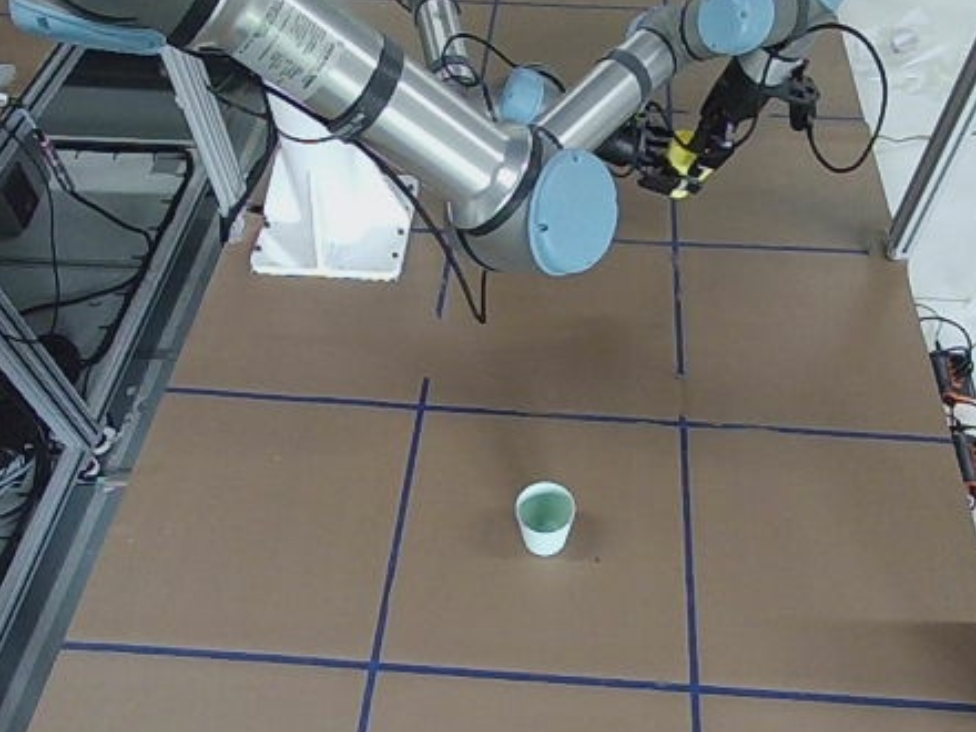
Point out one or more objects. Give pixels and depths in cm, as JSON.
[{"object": "orange black power strip", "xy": [970, 431], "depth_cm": 129.8}]
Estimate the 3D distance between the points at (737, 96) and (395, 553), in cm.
77.0
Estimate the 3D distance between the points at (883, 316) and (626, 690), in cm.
78.4
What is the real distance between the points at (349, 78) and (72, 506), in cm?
181.5
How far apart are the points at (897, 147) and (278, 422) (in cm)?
145.4
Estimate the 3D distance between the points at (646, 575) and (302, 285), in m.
0.765
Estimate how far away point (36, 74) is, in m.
1.827
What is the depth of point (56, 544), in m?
2.008
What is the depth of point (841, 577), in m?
1.094
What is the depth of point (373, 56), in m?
0.658
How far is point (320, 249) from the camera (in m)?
1.404
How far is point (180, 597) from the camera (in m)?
1.078
